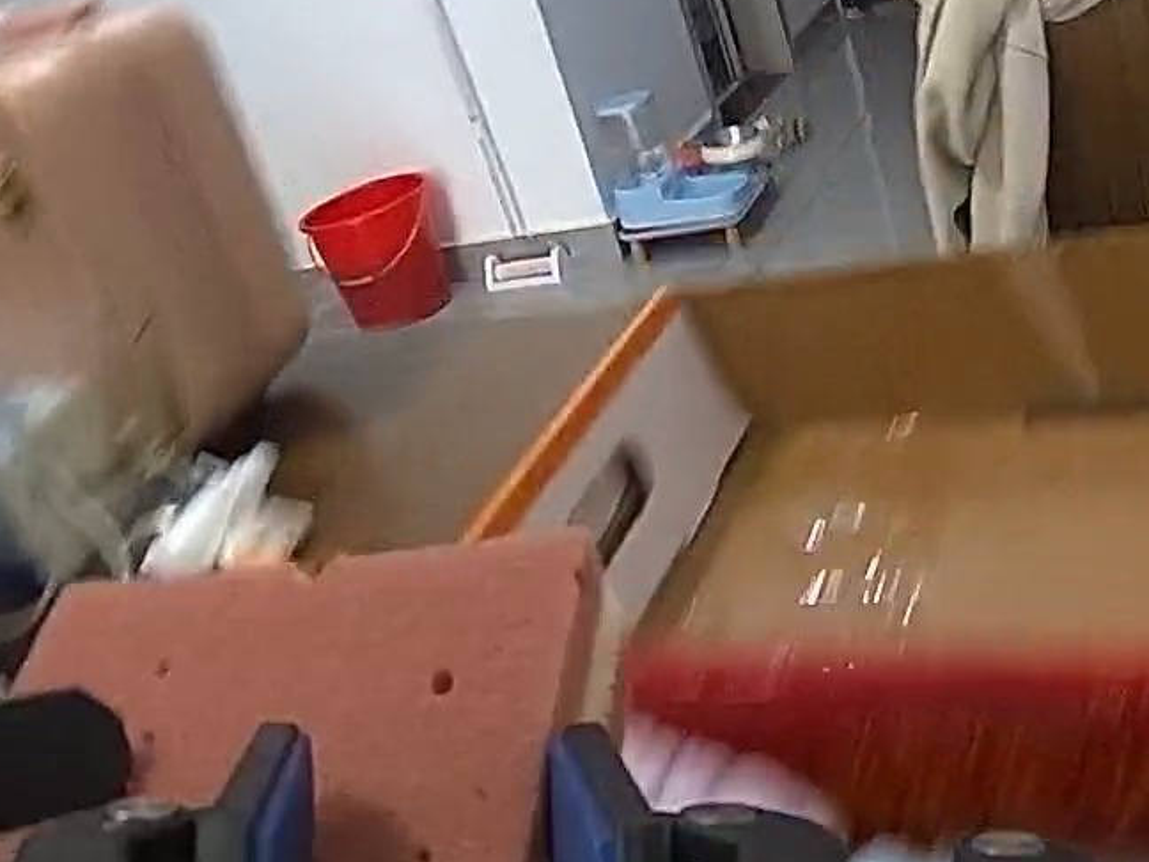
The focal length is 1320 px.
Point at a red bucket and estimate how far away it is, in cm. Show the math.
Location: (371, 233)
Opposite edges: (334, 279), (429, 232)
Span in the image = √((429 - 334)² + (279 - 232)²) = 106 px
Physical span ≈ 24.9 cm
Depth = focal length · physical span / span in the image = 1320 · 24.9 / 106 = 310.1 cm
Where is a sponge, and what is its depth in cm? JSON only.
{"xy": [429, 673], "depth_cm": 16.1}
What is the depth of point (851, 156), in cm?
311.9
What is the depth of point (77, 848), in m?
0.094
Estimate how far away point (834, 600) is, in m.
0.415
